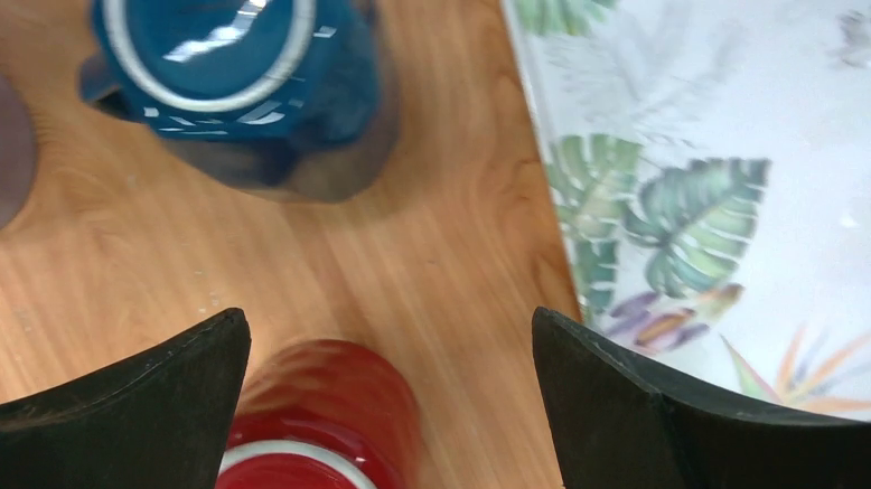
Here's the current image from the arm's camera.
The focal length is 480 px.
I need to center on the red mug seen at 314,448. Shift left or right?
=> left
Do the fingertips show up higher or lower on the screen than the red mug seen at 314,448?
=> higher
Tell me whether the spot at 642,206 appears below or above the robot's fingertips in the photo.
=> above
